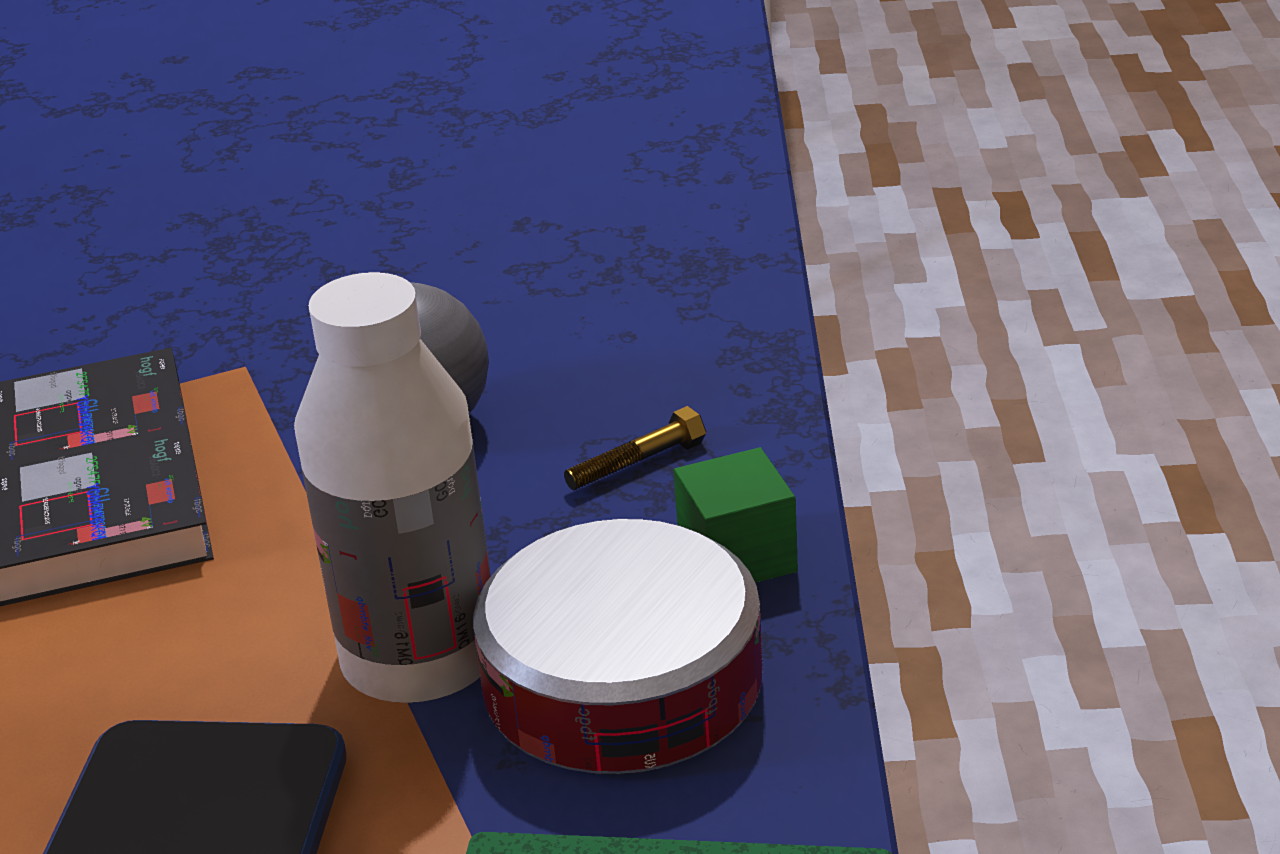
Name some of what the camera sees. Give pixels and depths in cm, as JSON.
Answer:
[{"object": "bolt", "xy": [640, 448], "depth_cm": 72.2}, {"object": "cube", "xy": [741, 510], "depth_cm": 65.1}]

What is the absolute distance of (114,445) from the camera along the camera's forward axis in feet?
2.40

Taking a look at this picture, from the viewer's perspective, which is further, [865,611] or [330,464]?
[865,611]

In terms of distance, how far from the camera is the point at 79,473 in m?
0.72

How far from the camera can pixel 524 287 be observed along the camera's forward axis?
0.84m

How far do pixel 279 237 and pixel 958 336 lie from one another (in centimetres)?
148.5

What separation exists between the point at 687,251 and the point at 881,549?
1.16 metres

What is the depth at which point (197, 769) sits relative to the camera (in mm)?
601

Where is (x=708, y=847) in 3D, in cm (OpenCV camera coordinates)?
(1.7, 10.5, 51.7)

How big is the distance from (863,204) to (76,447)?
6.248ft

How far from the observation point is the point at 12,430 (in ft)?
2.45

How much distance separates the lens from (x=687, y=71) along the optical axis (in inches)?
39.53

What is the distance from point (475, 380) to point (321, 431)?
5.87 inches

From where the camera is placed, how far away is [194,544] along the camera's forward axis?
69.6 centimetres

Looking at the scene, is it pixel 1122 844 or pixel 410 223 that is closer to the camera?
pixel 410 223

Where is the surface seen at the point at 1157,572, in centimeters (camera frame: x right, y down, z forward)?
(48.0, 13.5, 191.9)

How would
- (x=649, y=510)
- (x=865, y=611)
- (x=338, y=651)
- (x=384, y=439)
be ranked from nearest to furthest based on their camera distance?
(x=384, y=439) → (x=338, y=651) → (x=649, y=510) → (x=865, y=611)

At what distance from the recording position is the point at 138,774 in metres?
0.60
